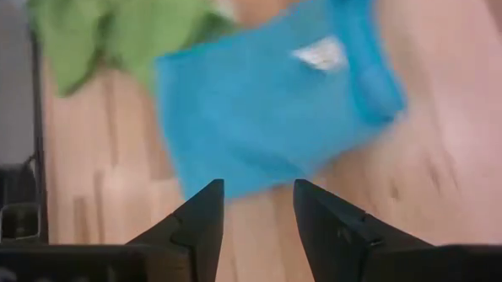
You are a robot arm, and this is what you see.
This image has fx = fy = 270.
With the cloth at pixel (124, 25) as the reference, the blue towel at pixel (279, 95) lies to the right in the picture.
Gripper direction (vertical, image) to get away from the cloth at pixel (124, 25): down.
Vertical direction of the cloth at pixel (124, 25) from the blue towel at pixel (279, 95) in the frame: up
